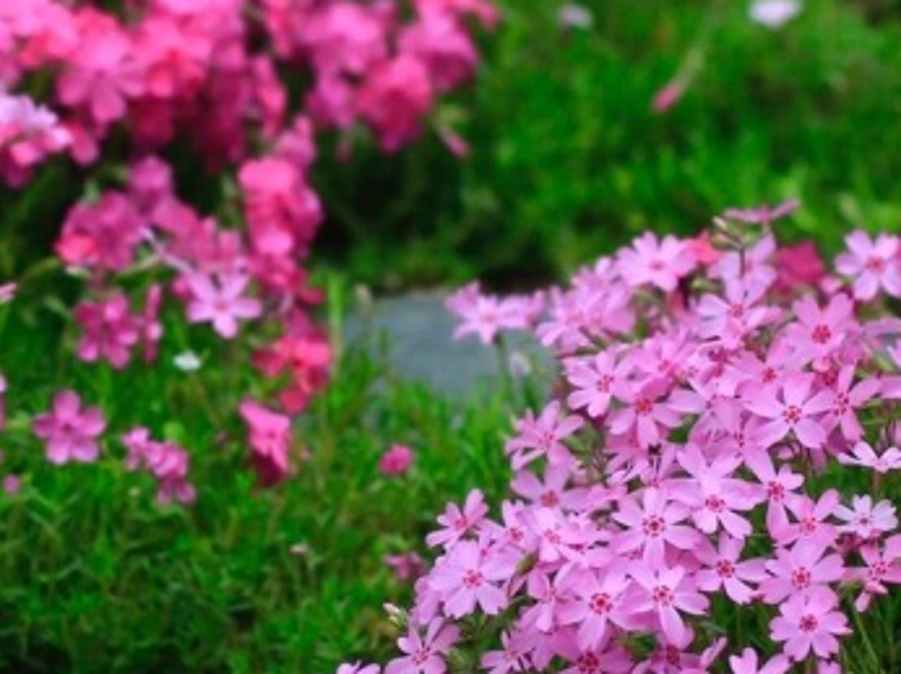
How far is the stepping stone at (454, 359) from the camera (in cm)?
366.2
